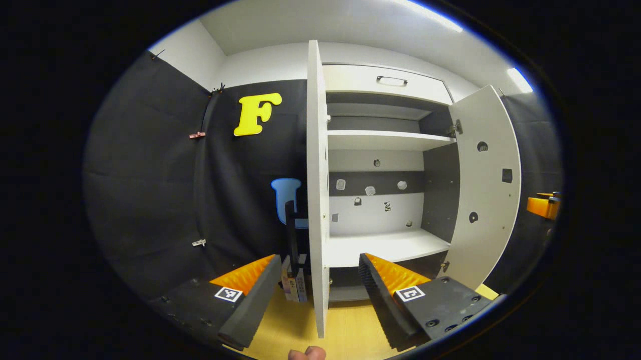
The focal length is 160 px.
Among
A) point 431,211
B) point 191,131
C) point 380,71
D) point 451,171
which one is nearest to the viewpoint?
point 380,71

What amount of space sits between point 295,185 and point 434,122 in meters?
0.685

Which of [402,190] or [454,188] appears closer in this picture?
[454,188]

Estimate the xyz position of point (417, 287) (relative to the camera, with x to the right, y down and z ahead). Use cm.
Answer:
(5.9, 7.2, 6.2)

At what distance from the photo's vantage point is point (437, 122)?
0.407 m

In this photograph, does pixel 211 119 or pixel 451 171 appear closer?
pixel 451 171

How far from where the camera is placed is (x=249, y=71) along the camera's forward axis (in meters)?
0.745

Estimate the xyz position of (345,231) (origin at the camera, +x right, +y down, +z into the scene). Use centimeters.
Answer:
(10.6, 22.7, 61.6)

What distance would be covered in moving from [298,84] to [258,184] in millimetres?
691

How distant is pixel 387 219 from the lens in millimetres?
592

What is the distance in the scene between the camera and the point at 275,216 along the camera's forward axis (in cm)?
76.2

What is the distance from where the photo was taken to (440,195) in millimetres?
433

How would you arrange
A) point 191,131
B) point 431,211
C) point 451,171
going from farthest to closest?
1. point 191,131
2. point 431,211
3. point 451,171

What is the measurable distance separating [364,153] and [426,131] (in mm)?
288

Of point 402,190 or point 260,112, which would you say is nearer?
point 402,190

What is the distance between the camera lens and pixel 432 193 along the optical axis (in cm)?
49.2

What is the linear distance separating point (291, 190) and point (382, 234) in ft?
1.565

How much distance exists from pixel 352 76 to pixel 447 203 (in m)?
0.501

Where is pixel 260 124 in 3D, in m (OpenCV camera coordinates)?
(-0.310, -0.348, 0.750)

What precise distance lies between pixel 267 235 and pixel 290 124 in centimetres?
66.2

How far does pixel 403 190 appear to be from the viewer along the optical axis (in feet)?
1.903

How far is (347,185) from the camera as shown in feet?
1.992

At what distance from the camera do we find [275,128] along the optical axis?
2.461 ft
